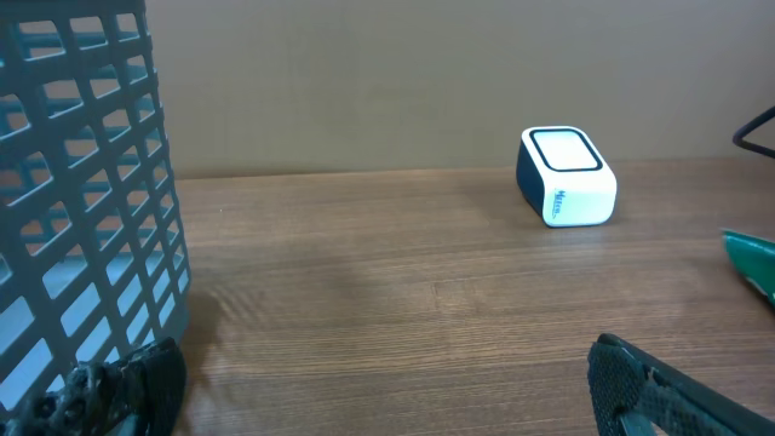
[request] What's the along-axis gap between the gripper tips and the small white box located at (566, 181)? Use cm. Digits only.
[reply] 35.3
[request] Say whether the arm needs to shift left or right to align with the small white box.
[reply] right
